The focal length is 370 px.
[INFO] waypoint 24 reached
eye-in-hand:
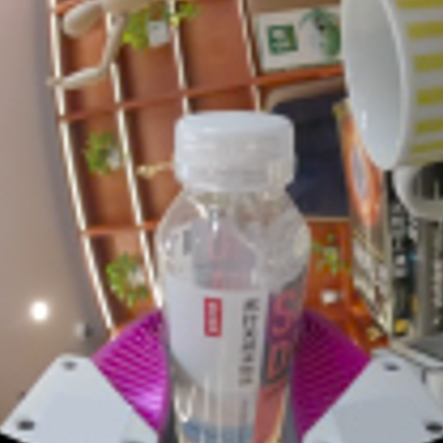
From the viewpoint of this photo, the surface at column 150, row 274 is 2.56 m away.
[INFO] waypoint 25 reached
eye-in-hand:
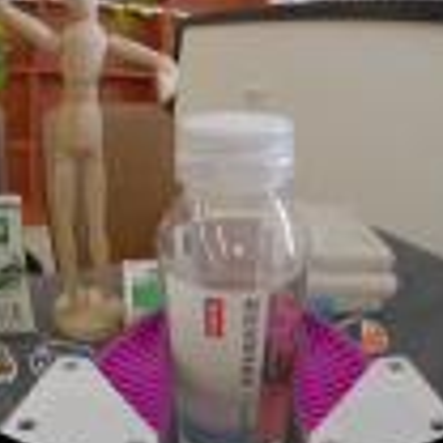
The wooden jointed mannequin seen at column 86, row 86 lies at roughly 0.27 m from the camera.
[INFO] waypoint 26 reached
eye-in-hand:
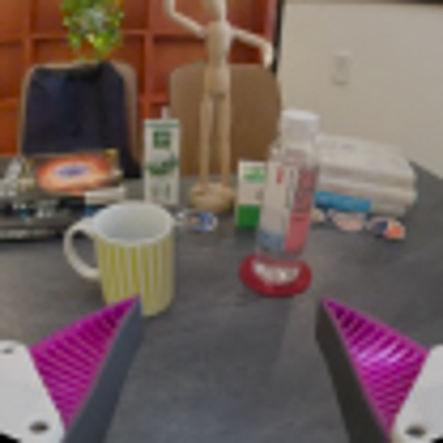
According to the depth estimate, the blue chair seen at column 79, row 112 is 1.02 m from the camera.
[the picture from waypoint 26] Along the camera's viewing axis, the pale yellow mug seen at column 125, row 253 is 0.33 m out.
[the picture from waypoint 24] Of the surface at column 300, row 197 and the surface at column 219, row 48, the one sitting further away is the surface at column 219, row 48.
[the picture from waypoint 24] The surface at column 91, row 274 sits 2.59 m from the camera.
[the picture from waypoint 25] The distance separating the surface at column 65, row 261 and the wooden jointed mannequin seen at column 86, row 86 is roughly 0.16 m.
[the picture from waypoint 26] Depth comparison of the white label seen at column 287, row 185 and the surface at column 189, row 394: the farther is the white label seen at column 287, row 185.
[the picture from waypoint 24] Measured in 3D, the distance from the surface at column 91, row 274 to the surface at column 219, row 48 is 1.83 m.
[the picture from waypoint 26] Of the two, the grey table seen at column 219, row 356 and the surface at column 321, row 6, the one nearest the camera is the grey table seen at column 219, row 356.
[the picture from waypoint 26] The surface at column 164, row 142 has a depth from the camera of 0.53 m.
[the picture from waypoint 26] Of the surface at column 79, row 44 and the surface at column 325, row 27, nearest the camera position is the surface at column 325, row 27.
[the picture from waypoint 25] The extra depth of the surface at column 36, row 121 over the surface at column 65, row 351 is 1.68 m.
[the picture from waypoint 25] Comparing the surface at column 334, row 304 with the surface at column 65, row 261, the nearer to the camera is the surface at column 65, row 261.
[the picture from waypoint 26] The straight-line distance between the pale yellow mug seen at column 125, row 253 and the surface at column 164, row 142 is 0.24 m.
